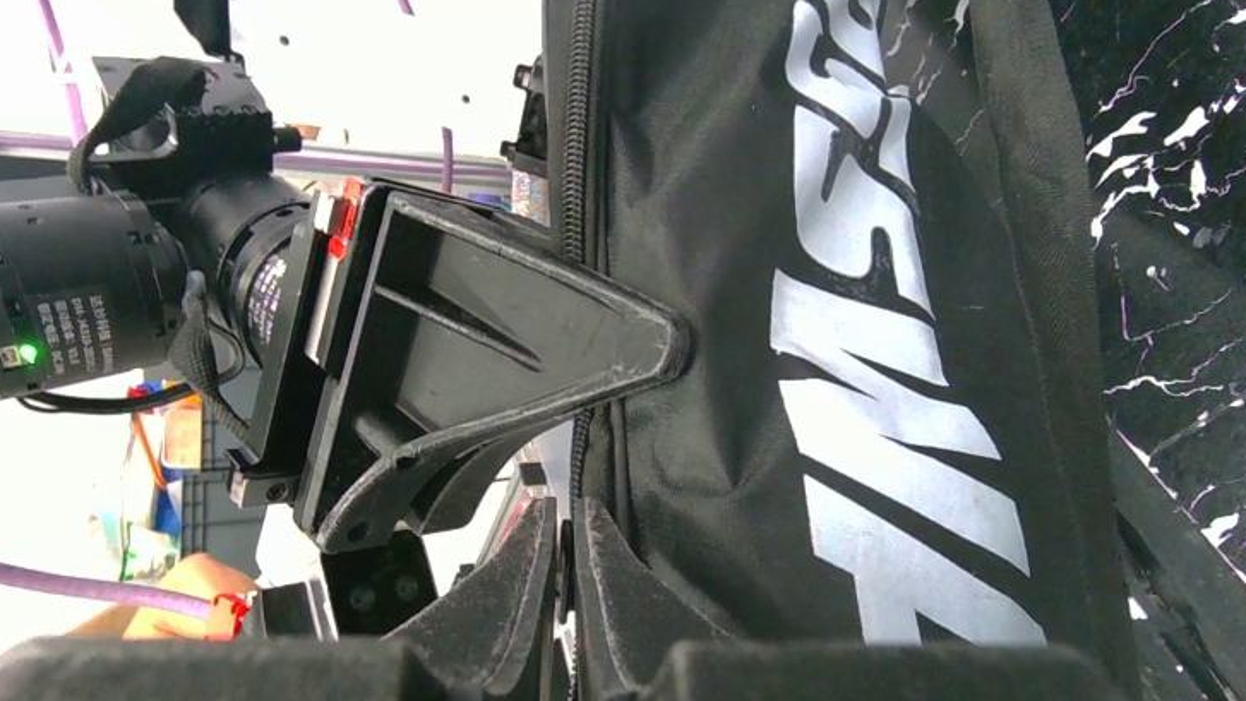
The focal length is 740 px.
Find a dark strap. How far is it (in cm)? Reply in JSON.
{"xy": [165, 81], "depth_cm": 25.8}
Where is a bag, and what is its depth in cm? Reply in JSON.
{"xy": [852, 487], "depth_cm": 15.0}
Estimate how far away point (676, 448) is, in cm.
15.4
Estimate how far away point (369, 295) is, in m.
0.184
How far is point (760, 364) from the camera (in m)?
0.160
